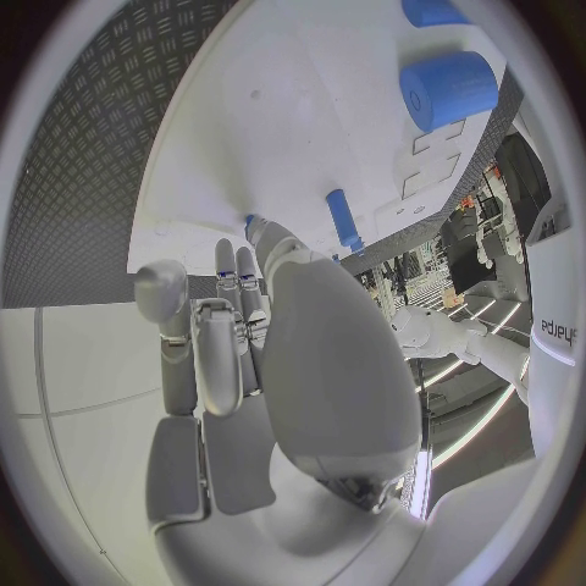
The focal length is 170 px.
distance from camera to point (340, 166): 4.3 inches
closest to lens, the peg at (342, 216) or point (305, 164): point (305, 164)
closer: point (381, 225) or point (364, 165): point (364, 165)
